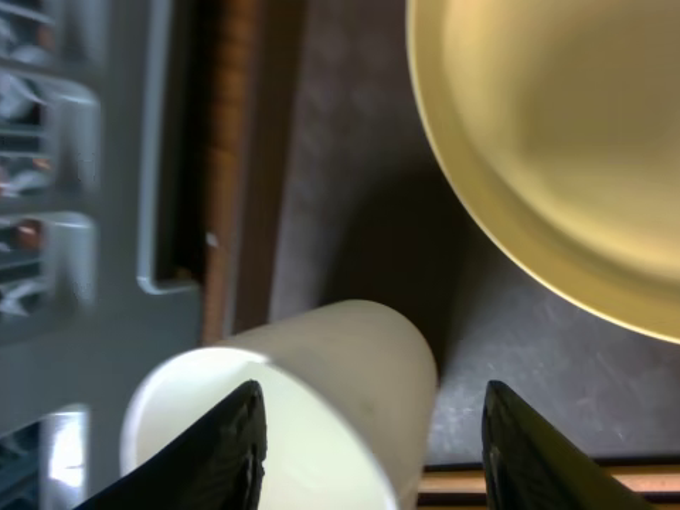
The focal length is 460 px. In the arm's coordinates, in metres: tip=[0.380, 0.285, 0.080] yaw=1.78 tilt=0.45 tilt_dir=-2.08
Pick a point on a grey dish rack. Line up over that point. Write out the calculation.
Grey dish rack: at (53, 319)
Where the gripper would land: (369, 418)
Offset right in the picture ≈ -0.114 m
Offset up in the picture ≈ 0.006 m
Picture right, in the arm's axes = (cos(yaw), sin(yaw)) = (cos(1.78), sin(1.78)) = (-0.208, 0.978)
Picture up, in the arm's axes = (-sin(yaw), cos(yaw)) = (-0.978, -0.208)
Move = offset right × picture right + offset up × picture up = -0.114 × (-0.208, 0.978) + 0.006 × (-0.978, -0.208) = (0.018, -0.113) m
New position = tip + move = (0.380, 0.285) + (0.018, -0.113) = (0.398, 0.172) m
Distance to move = √(0.018² + (-0.113)²) = 0.114 m
Lined up before moving (within 0.02 m)? 0.114 ≥ 0.02, so no
